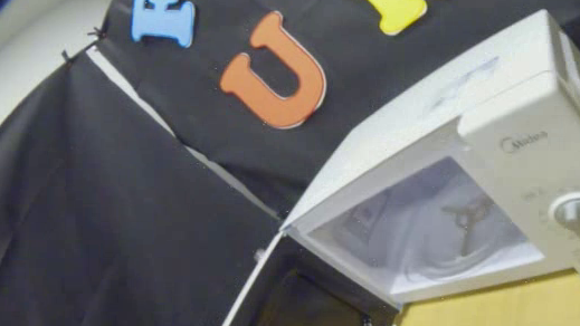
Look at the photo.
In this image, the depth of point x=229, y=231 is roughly 47.3 inches.
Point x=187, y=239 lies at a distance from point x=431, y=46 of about 36.8 inches.
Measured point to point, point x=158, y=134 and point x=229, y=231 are 19.5 inches apart.
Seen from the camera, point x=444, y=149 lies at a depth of 10.7 inches.
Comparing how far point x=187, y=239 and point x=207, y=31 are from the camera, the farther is point x=187, y=239.
